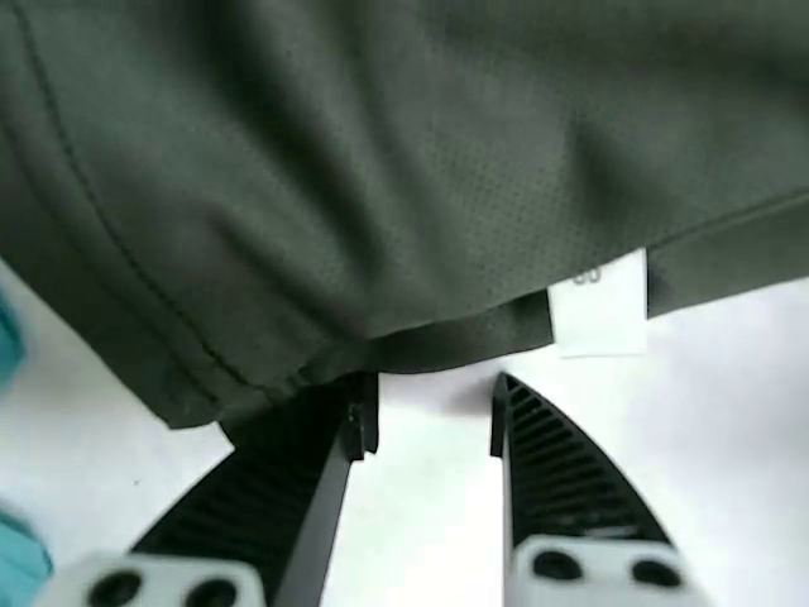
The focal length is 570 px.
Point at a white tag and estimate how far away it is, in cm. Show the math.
Location: (601, 305)
Edges: (550, 305), (646, 302)
Span in the image = sqrt((646 - 550)**2 + (305 - 302)**2) = 96 px
Real span ~ 1.8 cm
Distance = focal length * real span / span in the image = 570 * 1.8 / 96 = 10.7 cm
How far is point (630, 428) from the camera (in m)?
0.127
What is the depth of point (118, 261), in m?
0.101
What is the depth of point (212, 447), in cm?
12.5
